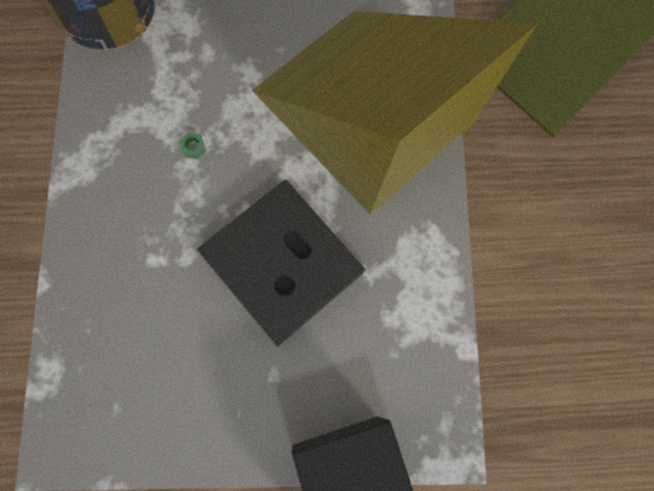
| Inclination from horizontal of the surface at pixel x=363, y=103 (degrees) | 45 |
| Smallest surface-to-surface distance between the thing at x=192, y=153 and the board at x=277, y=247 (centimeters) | 5.6 |
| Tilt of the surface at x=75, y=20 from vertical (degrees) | 0 |
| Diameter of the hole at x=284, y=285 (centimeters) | 1.4 |
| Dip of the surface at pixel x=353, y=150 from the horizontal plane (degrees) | 90 |
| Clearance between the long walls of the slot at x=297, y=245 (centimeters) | 1.2 |
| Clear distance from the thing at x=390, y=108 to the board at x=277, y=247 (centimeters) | 3.0 |
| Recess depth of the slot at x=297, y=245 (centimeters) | 0.9 |
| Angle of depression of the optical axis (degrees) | 76 |
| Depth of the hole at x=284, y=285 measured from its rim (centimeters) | 0.8 |
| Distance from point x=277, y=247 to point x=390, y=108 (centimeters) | 12.5 |
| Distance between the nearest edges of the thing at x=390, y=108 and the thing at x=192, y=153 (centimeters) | 5.2 |
